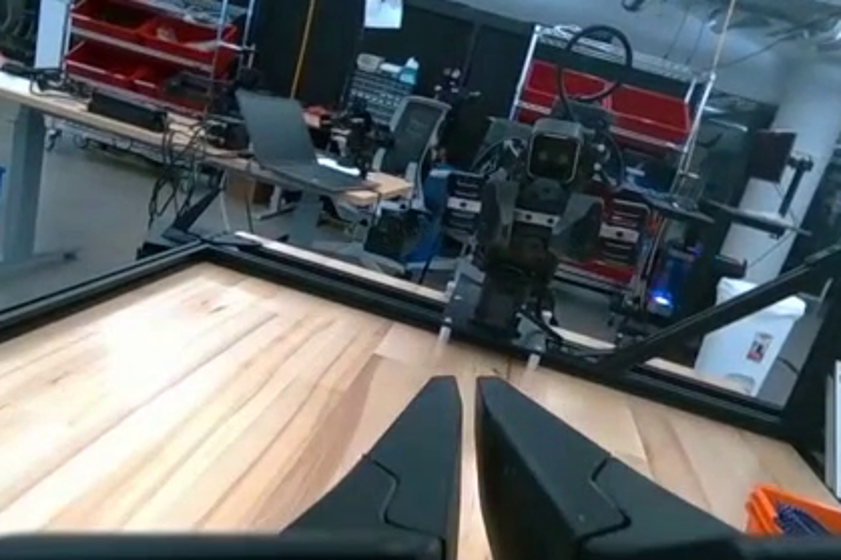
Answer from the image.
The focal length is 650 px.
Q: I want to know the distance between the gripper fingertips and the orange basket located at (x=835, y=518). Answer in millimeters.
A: 435
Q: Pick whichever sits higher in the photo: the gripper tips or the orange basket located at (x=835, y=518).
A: the gripper tips
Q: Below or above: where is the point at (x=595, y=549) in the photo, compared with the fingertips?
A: below
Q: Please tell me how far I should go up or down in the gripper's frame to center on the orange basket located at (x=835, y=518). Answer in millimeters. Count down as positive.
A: 227
